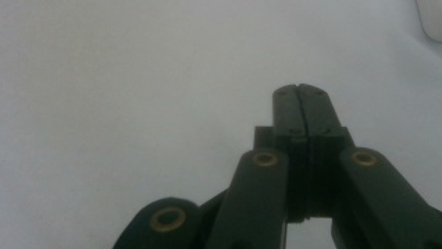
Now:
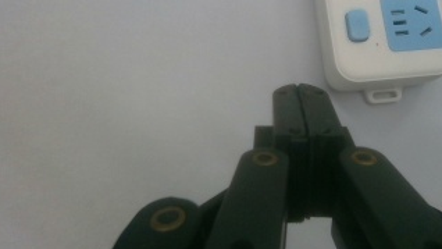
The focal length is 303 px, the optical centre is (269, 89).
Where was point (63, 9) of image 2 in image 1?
out of view
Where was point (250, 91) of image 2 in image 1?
[352, 38]
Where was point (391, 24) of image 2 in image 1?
out of view
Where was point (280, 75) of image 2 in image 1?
[379, 26]
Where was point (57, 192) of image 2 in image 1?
[171, 118]
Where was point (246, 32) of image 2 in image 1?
out of view
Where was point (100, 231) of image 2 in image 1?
[211, 156]
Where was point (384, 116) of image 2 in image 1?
out of view
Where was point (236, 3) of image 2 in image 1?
out of view
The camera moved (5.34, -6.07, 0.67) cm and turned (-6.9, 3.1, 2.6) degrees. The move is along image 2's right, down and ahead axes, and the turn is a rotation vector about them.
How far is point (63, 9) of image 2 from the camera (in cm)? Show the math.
Same point in image 1: out of view, so can't triangulate
Depth by eye ~ 19.6 cm
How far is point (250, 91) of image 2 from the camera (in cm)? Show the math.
Same point in image 1: (352, 38)
Lens distortion: small
Corrected for the turn = (352, 38) rotated by (6.9, -3.1, -2.6) degrees = (333, -3)
Shift in y = -3 - 91 = -94 px
Pixels from centre = -3 - 89 = -92 px
Depth = (focal length * move down - pixels from centre * move ahead) / shift = (303 * (-6.07) - (-92) * 0.67) / (-94) = (-1839.21 - (-61.64)) / (-94) = -1777.57 / (-94) = 18.9 cm
